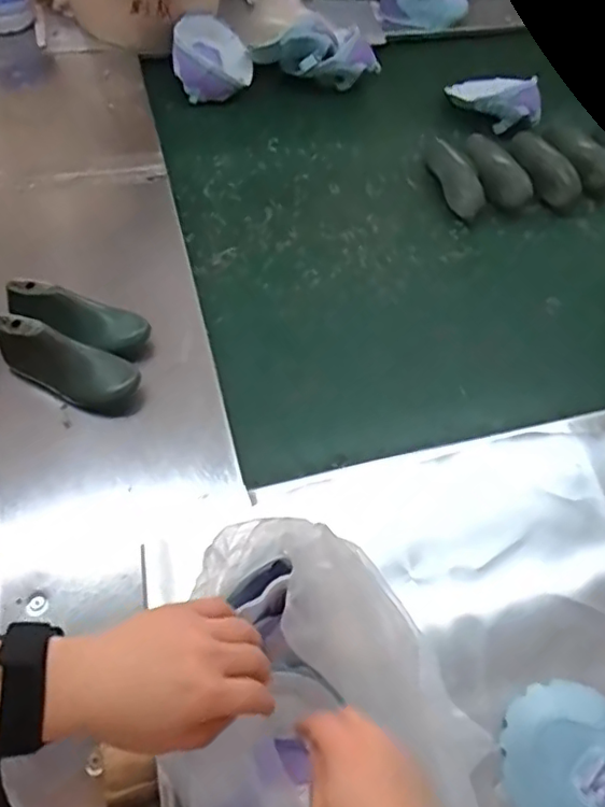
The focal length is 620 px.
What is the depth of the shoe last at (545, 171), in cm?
92.4
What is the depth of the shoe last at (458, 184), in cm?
91.6
